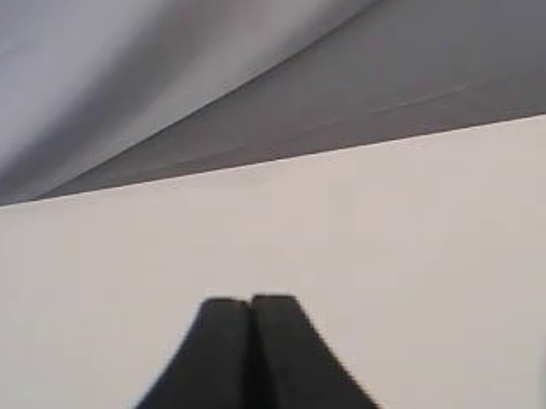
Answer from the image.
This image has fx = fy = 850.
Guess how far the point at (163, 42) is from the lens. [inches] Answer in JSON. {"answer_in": 36.7}
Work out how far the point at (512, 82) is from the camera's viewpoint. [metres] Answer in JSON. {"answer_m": 0.977}
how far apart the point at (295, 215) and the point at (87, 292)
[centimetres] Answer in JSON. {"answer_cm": 14.8}
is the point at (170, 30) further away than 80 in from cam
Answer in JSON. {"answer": false}
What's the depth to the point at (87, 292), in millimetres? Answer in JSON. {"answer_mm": 547}
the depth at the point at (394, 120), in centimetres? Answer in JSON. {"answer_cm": 100.3}
